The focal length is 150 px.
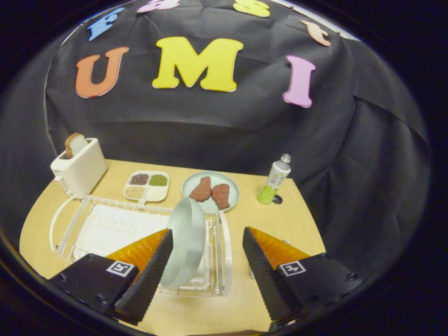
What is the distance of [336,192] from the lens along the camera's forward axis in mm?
687

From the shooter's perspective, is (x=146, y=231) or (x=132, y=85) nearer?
(x=146, y=231)

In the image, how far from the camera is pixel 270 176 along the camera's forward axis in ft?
1.503

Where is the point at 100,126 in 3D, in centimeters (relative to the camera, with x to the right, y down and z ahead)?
(-57.0, -23.3, 50.3)

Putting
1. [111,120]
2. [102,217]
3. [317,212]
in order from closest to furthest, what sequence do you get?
[102,217], [111,120], [317,212]

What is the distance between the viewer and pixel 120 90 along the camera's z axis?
0.429 metres

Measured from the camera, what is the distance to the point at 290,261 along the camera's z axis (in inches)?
3.03

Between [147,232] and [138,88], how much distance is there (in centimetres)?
59.9

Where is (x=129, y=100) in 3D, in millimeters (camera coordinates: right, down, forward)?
(-380, -327, 469)

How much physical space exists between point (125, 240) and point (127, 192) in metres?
0.201

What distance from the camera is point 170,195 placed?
47.5 centimetres

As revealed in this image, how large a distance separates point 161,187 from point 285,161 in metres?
0.418

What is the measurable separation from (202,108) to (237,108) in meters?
0.140

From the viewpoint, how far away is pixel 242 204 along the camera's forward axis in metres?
0.494

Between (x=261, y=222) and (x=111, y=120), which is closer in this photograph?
(x=261, y=222)

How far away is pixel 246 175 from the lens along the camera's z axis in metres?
0.641

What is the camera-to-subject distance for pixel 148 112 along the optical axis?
52.3cm

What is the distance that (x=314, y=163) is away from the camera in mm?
747

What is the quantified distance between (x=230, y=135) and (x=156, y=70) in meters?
0.444

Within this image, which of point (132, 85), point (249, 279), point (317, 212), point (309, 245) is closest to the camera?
point (249, 279)

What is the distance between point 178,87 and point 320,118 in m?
0.670

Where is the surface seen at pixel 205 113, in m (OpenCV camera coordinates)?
(-0.068, -0.248, 0.565)

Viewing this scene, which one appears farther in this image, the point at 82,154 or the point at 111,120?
the point at 111,120
